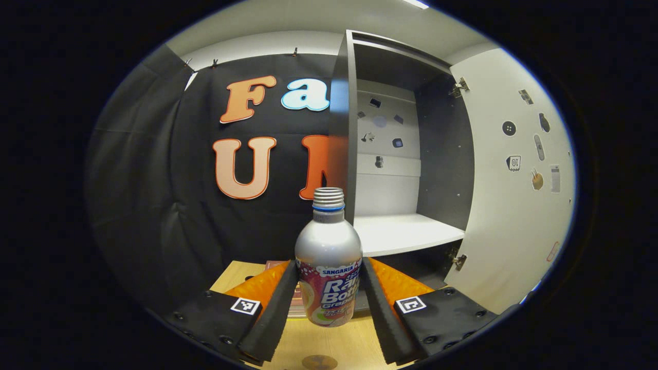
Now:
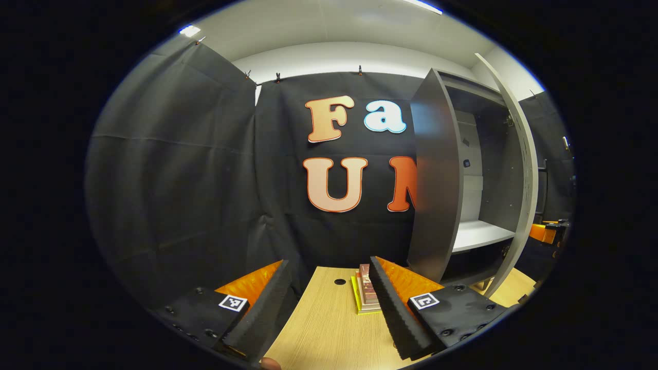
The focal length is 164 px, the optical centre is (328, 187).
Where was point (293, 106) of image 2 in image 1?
[216, 89]
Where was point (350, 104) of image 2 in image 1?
[272, 83]
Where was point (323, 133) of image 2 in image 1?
[236, 113]
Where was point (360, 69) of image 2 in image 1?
[295, 50]
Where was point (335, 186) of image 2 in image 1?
[242, 170]
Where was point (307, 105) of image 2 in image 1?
[229, 86]
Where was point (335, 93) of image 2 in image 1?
[261, 74]
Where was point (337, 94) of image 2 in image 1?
[262, 75]
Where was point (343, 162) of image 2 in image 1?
[250, 143]
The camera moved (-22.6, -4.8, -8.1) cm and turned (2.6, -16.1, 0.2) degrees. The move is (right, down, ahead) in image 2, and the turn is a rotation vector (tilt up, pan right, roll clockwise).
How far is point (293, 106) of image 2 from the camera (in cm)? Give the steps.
Match in image 1: (216, 89)
Lens distortion: too large to triangulate
Estimated depth ≈ 86.4 cm
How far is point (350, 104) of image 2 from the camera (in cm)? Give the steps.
Match in image 1: (272, 83)
Lens distortion: too large to triangulate
Estimated depth ≈ 82.6 cm
